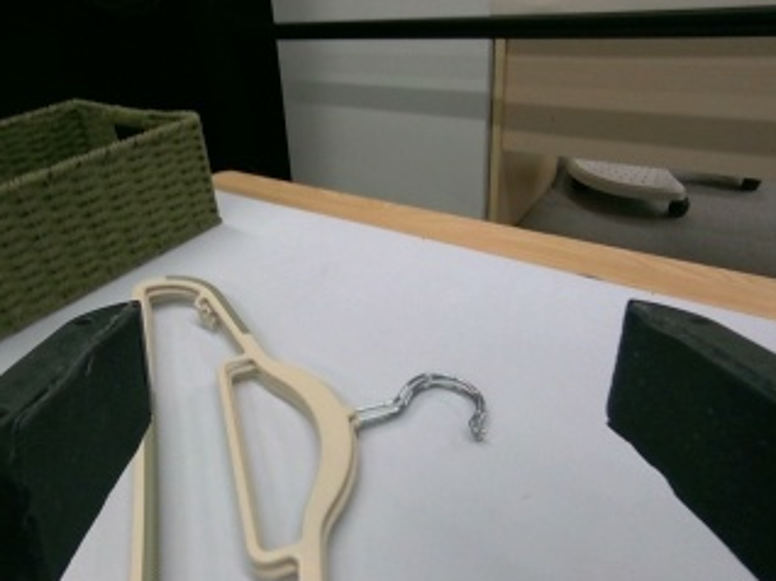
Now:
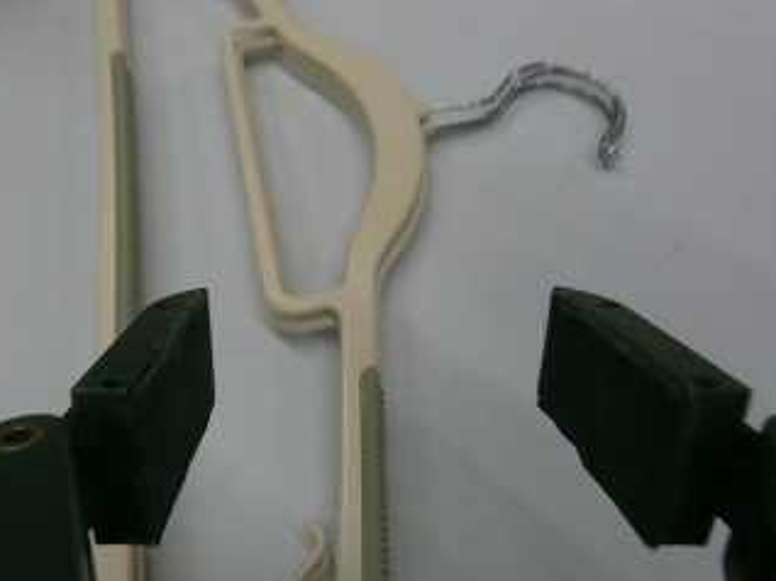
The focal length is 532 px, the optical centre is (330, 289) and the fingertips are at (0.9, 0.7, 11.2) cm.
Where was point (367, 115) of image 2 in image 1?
[314, 415]
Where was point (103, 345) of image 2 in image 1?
out of view
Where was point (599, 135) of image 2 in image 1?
[469, 418]
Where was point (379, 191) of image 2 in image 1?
[324, 468]
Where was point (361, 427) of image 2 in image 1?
out of view
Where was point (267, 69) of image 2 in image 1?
[248, 386]
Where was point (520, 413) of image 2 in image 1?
out of view
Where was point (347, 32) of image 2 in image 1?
[302, 357]
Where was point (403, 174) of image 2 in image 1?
[339, 454]
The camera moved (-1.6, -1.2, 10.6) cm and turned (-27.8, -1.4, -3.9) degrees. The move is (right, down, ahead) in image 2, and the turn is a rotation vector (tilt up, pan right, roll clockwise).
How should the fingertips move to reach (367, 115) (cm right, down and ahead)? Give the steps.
In image 1: (314, 415)
Lens distortion: small
With the camera's turn undone = (314, 415) rotated by (27.8, 1.4, 3.9) degrees = (328, 151)
Disparity in x = 328 - 367 = -39 px
Pixels from centre = 328 - 330 = -2 px
Depth = (focal length × move right - pixels from centre × move ahead) / disparity = (532 × (-1.6) - (-2) × 10.6) / (-39) = (-851.2 - (-21.2)) / (-39) = -830 / (-39) = 21.3 cm
Right of the camera = (x - centre x) × depth / focal length = (367 - 330) × 21.3 / 532 = 1.5 cm
Down from the camera = (y - centre y) × depth / focal length = (115 - 289) × 21.3 / 532 = -7.0 cm
Offset = (right, down, depth) - fingertips = (1.5, -7.0, 21.3) - (0.9, 0.7, 11.2) = (0.6, -7.7, 10.1) cm
Between the fingers? no
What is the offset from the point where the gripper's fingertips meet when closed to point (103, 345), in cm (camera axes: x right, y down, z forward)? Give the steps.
In image 1: out of view, so can't triangulate
Depth by eye ≈ 18.2 cm
Right of the camera = (x - centre x) × depth / focal length = (103 - 330) × 18.2 / 532 = -7.8 cm
Down from the camera = (y - centre y) × depth / focal length = (345 - 289) × 18.2 / 532 = 1.9 cm
Offset = (right, down, depth) - fingertips = (-7.8, 1.9, 18.2) - (0.9, 0.7, 11.2) = (-8.7, 1.2, 7.0) cm
Between the fingers? no
